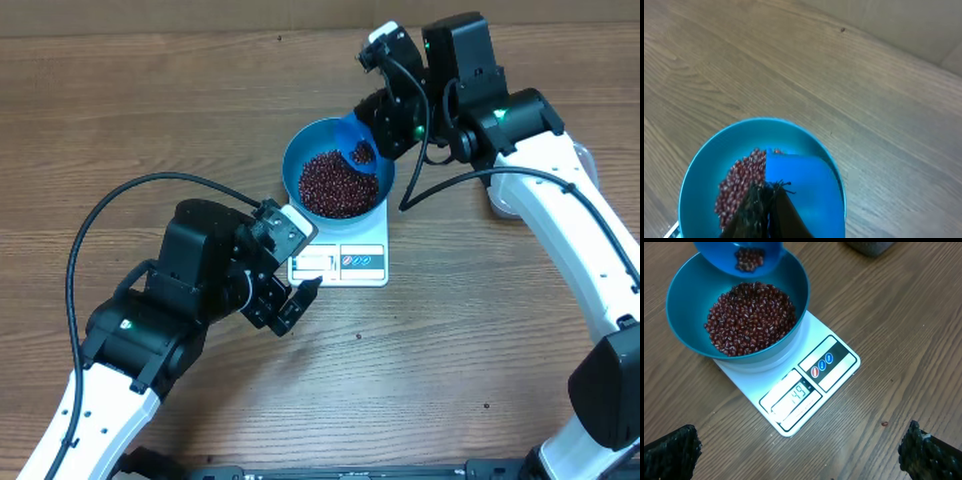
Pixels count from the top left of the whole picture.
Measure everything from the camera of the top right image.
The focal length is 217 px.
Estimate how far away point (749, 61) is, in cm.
40.4
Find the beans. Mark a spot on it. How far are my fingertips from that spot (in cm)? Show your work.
Where the fingertips would meet: pixel (771, 196), depth ≈ 9.5 cm
Beans: pixel (734, 188), depth ≈ 26.3 cm
Forward = object depth - fingertip depth = 26.3 - 9.5 = 16.8 cm
Right of the fingertips ≈ -4.5 cm
Down from the fingertips ≈ 5.2 cm
Total distance = sqrt(forward^2 + right^2 + down^2) = sqrt(16.8^2 + (-4.5)^2 + 5.2^2) = 18.2 cm
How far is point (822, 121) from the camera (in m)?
0.338
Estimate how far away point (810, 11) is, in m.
0.430
